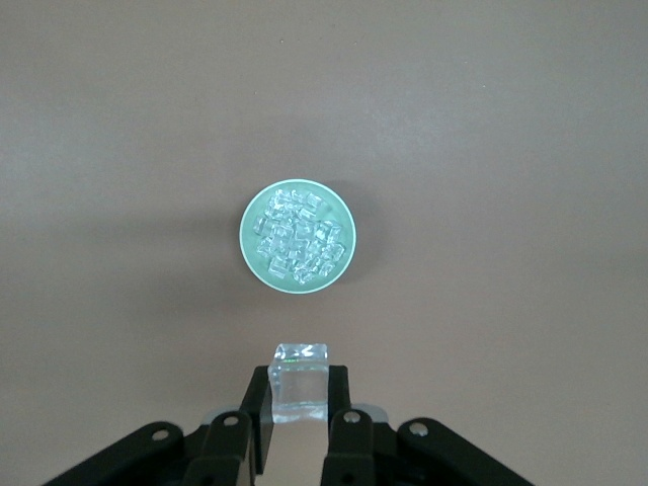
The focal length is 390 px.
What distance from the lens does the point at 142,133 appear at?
481 millimetres

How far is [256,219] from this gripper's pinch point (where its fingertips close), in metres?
0.327

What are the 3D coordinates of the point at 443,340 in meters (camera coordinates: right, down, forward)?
(0.160, 0.131, 0.532)

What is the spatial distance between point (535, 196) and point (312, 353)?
0.445 m

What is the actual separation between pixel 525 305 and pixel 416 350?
0.158 metres

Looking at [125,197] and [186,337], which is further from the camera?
[186,337]

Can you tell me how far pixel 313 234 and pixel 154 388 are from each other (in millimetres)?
319

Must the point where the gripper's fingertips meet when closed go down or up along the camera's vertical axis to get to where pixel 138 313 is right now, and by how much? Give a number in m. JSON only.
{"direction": "down", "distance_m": 0.033}

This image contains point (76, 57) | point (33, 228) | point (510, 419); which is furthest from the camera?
point (510, 419)

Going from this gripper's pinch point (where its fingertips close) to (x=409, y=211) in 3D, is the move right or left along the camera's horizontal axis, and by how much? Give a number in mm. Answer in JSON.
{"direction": "right", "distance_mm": 116}

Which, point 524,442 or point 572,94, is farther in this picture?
point 524,442

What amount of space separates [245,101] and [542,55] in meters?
0.358

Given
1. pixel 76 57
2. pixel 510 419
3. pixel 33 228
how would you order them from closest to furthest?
pixel 76 57
pixel 33 228
pixel 510 419

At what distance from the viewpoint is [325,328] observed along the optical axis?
530mm

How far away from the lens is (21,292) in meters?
0.522

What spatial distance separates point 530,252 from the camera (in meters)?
0.507

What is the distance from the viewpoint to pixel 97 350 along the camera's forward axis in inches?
21.19

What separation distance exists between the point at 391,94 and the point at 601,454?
0.592m

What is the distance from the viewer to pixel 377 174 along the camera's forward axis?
489mm

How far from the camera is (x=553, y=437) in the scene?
22.13 inches

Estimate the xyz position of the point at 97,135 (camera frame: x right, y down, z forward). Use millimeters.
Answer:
(-284, -136, 482)

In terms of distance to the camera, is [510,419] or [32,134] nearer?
[32,134]

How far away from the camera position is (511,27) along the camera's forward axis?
455 millimetres

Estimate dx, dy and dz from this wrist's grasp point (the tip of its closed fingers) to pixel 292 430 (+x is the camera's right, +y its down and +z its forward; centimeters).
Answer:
(-3.9, 20.9, 39.8)

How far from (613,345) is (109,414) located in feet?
2.338

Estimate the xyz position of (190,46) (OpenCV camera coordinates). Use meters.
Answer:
(-0.161, -0.236, 0.461)

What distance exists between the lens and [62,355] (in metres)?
0.540
